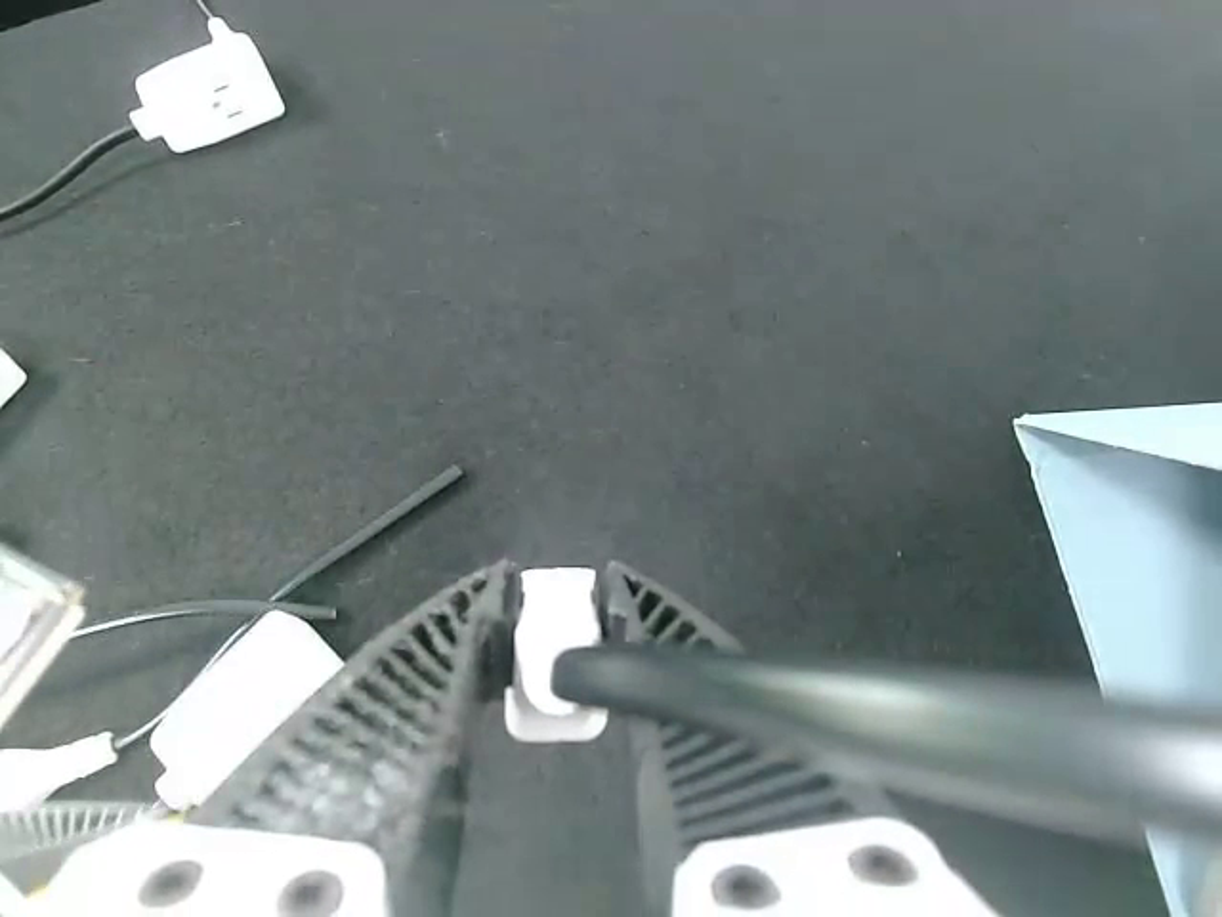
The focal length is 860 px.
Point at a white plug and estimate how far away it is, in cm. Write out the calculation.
Location: (210, 94)
Opposite edges: (133, 120), (263, 59)
Apparent size = sqrt((263 - 133)^2 + (120 - 59)^2) = 144 px
True size ≈ 5.6 cm
Distance from the camera = focal length * true size / apparent size = 860 * 5.6 / 144 = 33.4 cm
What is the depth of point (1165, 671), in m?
0.24
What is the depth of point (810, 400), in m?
0.28
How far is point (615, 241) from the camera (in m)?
0.31
